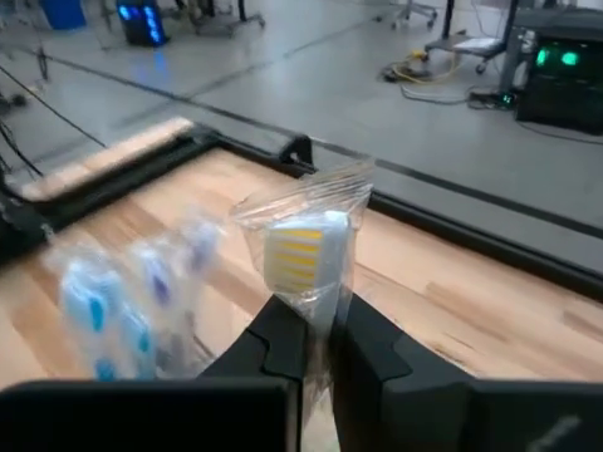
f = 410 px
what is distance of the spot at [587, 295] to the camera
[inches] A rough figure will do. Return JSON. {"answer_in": 17}
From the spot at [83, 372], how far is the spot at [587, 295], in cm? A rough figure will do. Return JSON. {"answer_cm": 50}
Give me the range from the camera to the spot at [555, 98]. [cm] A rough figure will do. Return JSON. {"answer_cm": 260}
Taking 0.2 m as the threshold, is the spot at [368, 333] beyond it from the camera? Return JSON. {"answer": false}
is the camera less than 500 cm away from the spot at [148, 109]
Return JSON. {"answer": true}
